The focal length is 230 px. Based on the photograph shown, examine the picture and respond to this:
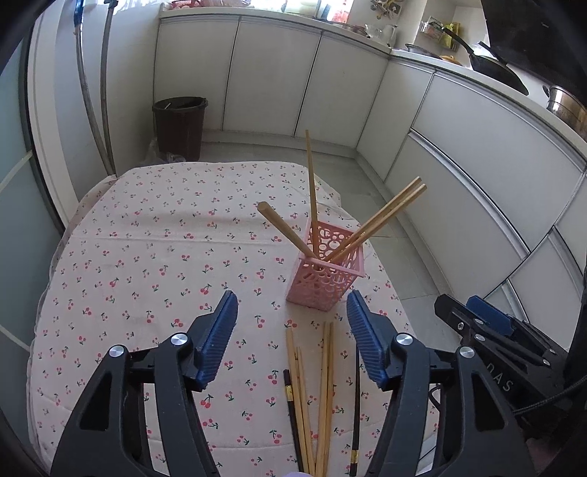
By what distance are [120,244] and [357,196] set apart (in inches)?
39.29

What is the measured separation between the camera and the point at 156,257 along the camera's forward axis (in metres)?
0.307

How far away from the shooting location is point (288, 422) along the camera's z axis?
197 millimetres

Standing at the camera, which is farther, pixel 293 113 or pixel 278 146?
pixel 278 146

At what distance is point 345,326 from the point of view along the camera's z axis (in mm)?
303

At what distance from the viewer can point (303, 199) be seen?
0.473 metres

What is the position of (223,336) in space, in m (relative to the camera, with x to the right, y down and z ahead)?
(-0.031, 0.043, 0.091)

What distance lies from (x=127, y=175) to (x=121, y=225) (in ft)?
0.621

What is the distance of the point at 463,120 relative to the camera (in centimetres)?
54.5

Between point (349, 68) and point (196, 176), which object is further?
point (349, 68)

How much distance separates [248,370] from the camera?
9.19 inches

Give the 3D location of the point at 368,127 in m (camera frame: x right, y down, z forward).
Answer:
(0.432, -0.643, 1.139)

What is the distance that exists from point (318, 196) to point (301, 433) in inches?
17.35

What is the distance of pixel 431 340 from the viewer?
1.930 ft

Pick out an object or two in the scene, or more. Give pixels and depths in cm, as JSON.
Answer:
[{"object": "pink perforated holder", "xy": [325, 273], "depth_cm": 25.6}, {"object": "dark bin", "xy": [180, 126], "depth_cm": 75.7}, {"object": "cherry-print tablecloth", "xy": [147, 257], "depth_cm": 30.1}]

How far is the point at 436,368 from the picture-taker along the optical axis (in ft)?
0.204

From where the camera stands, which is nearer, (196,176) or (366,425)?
(366,425)

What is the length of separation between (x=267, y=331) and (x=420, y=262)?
803 millimetres
